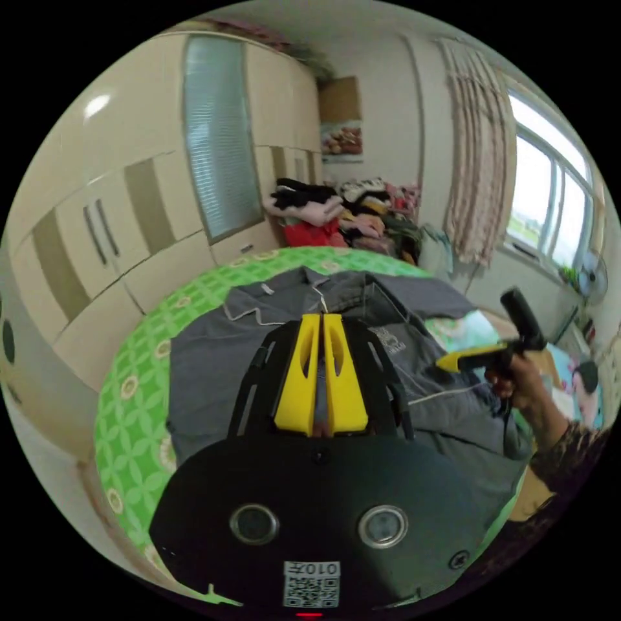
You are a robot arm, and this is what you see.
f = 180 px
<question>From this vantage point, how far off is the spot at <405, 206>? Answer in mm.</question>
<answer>1666 millimeters or so.</answer>
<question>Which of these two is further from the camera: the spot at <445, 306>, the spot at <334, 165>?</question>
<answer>The farther one is the spot at <334, 165>.</answer>
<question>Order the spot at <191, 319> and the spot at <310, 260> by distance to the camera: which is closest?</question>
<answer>The spot at <191, 319> is closer.</answer>
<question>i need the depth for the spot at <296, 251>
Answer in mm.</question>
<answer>That's 845 millimeters.</answer>
